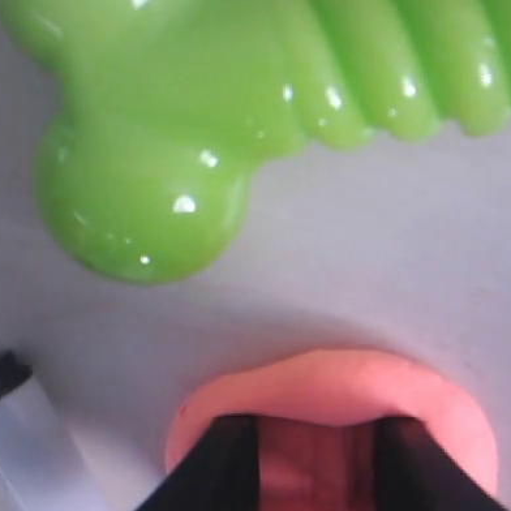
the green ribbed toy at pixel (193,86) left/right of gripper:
left
